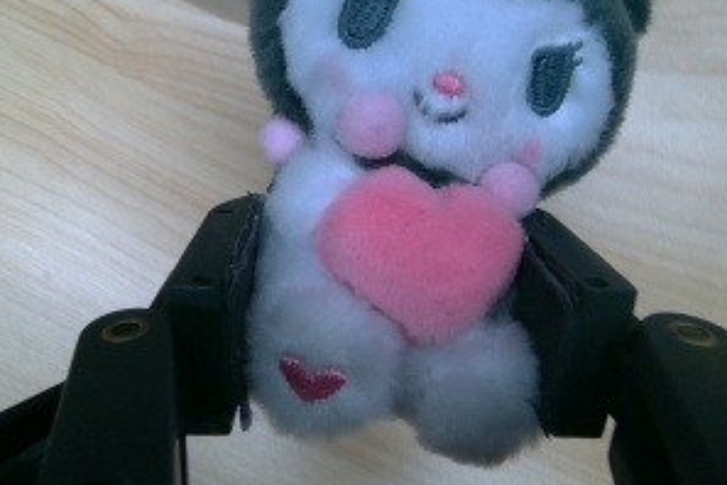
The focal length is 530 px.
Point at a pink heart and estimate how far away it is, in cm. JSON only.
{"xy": [422, 246], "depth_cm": 7.2}
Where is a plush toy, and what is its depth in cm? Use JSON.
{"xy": [441, 35], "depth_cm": 7.0}
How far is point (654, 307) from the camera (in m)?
0.18
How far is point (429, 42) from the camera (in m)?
0.07
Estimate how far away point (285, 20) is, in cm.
7.4
